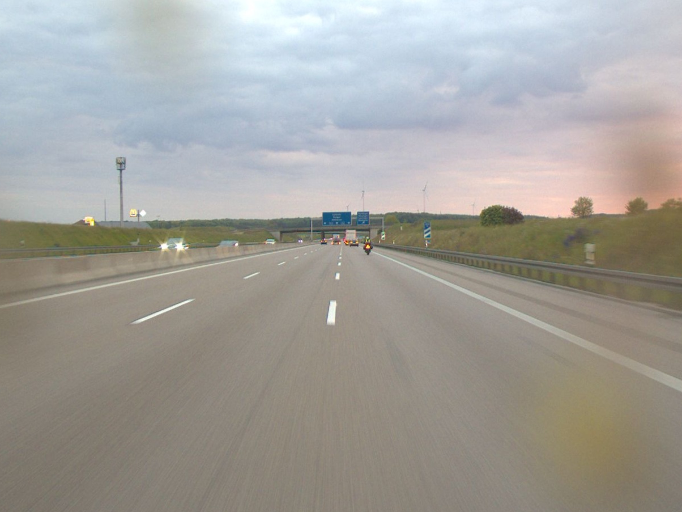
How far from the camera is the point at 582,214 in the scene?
156ft

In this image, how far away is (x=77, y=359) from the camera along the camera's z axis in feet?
36.8

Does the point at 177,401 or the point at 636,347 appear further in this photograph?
the point at 636,347

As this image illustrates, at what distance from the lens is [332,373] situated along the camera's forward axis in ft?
33.4

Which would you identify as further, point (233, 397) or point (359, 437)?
point (233, 397)

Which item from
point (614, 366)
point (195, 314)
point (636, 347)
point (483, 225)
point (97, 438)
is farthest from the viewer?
point (483, 225)

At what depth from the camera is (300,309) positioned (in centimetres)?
1869

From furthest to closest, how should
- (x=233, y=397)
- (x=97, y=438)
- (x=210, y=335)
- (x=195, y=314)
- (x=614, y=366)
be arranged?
(x=195, y=314) > (x=210, y=335) > (x=614, y=366) > (x=233, y=397) > (x=97, y=438)

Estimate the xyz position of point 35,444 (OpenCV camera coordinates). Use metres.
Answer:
(-2.22, 1.31, 6.72)

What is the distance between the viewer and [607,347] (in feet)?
41.7

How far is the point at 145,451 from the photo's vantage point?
6505 millimetres

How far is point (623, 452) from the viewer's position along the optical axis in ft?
21.2

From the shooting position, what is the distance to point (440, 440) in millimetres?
6856

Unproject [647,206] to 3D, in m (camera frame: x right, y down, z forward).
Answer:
(12.33, -1.91, 36.63)

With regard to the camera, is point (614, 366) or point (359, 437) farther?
point (614, 366)

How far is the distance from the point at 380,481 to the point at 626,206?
35031 millimetres

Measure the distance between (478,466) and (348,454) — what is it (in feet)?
3.06

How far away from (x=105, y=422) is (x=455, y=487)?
3235mm

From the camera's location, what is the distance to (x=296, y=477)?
5.80 metres

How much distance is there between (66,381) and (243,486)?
4413 millimetres

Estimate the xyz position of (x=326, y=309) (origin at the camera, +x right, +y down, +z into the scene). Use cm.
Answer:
(-29, 104, 1877)

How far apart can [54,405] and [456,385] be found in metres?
3.91

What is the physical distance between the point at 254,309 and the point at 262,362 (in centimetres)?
760
